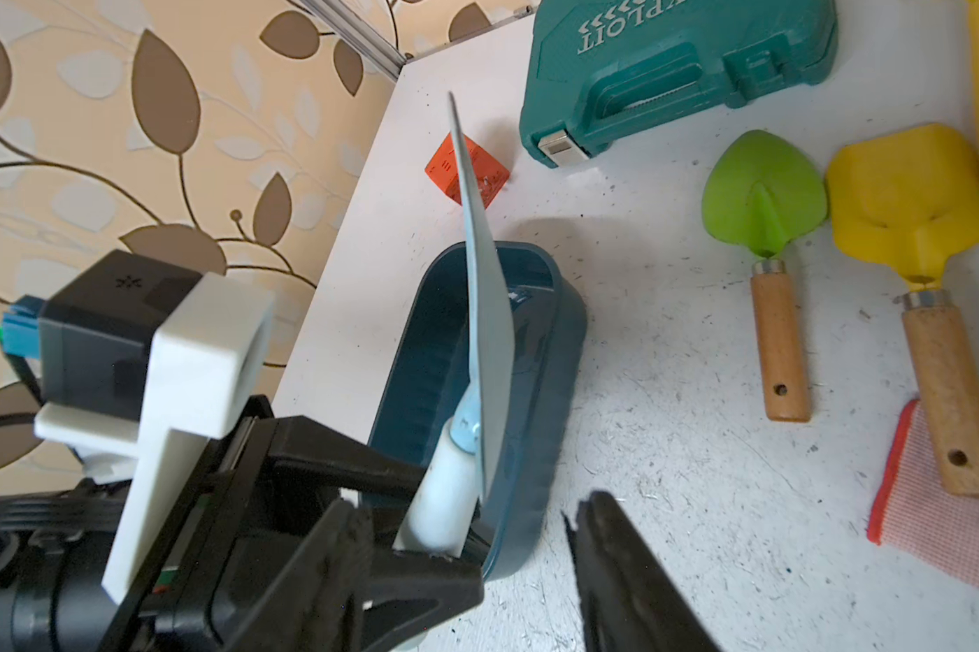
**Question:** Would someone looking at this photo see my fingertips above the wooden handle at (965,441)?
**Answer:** no

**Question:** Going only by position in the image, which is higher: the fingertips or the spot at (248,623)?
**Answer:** the fingertips

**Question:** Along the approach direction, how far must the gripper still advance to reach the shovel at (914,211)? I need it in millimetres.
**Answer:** 170 millimetres

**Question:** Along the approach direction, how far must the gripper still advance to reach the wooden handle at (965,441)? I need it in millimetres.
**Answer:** 92 millimetres

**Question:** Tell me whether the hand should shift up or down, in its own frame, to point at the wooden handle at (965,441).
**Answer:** down

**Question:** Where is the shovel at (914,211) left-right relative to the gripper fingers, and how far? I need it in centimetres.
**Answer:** right 23.5 centimetres

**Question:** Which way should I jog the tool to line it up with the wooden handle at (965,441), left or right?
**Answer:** right

